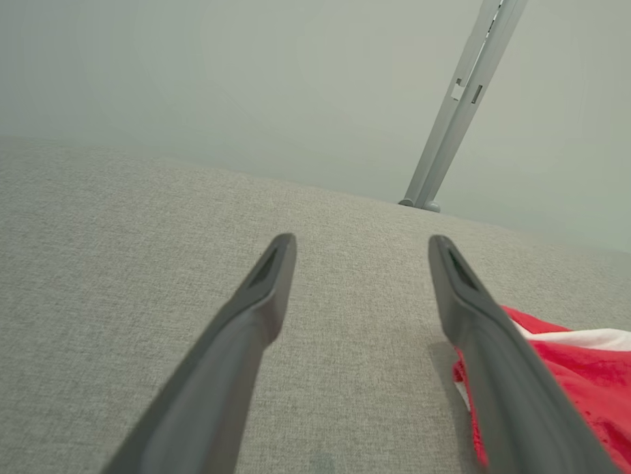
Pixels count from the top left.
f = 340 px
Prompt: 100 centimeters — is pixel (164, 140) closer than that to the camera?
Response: yep

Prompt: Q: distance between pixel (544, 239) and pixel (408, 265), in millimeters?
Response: Looks like 282 millimeters.

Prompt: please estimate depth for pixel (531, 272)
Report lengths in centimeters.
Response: It's 33.8 centimeters away.

